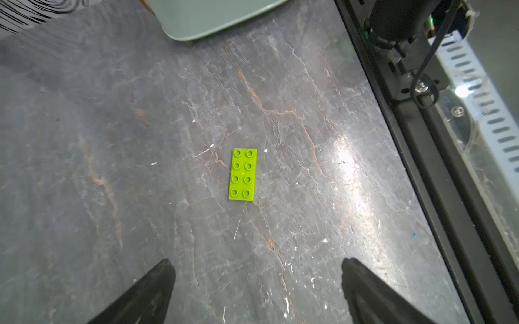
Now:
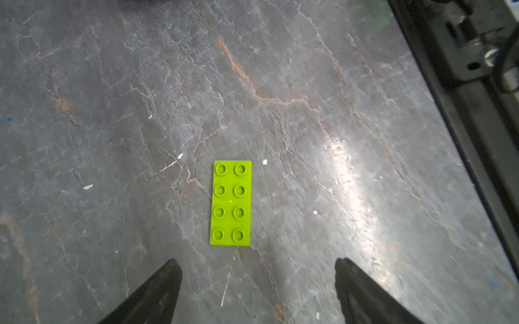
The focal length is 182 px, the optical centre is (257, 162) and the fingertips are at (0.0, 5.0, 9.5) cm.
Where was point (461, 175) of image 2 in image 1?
[396, 162]
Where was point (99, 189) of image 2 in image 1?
[160, 165]
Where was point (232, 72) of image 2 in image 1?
[247, 93]
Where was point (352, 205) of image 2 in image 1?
[322, 180]
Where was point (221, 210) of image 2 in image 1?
[236, 178]
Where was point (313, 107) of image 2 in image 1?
[299, 116]
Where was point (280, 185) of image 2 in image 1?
[275, 165]
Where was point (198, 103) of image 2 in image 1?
[224, 112]
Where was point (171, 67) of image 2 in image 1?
[208, 89]
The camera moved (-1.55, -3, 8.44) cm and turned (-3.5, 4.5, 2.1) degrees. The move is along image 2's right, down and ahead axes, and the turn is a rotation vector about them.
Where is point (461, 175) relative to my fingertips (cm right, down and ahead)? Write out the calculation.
In image 1: (396, 162)
Lens distortion: small
Without the rotation = (396, 162) rotated by (3.5, -4.5, -2.1) degrees = (375, 147)
Disparity in x = 375 - 461 = -86 px
Pixels from centre = 375 - 257 = 118 px
Depth = (focal length * move right - pixels from centre * move ahead) / disparity = (182 * (-1.55) - 118 * 8.44) / (-86) = (-282.1 - 995.92) / (-86) = -1278.02 / (-86) = 14.9 cm
Right of the camera = (x - centre x) * depth / focal length = (461 - 257) * 14.9 / 182 = 16.7 cm
Down from the camera = (y - centre y) * depth / focal length = (175 - 162) * 14.9 / 182 = 1.1 cm
Offset = (right, down, depth) - fingertips = (16.7, 1.1, 14.9) - (0.0, 5.0, 9.5) = (16.7, -3.9, 5.4) cm
Between the fingers? no
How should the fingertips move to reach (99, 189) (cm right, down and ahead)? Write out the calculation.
In image 1: (160, 165)
Lens distortion: small
Without the rotation = (160, 165) rotated by (3.5, -4.5, -2.1) degrees = (141, 158)
Disparity in x = 141 - 99 = 42 px
Pixels from centre = 141 - 257 = -116 px
Depth = (focal length * move right - pixels from centre * move ahead) / disparity = (182 * (-1.55) - (-116) * 8.44) / 42 = (-282.1 - (-979.04)) / 42 = 696.94 / 42 = 16.6 cm
Right of the camera ≈ -14.5 cm
Down from the camera ≈ 2.2 cm
Offset = (right, down, depth) - fingertips = (-14.5, 2.2, 16.6) - (0.0, 5.0, 9.5) = (-14.5, -2.8, 7.1) cm
Between the fingers? no
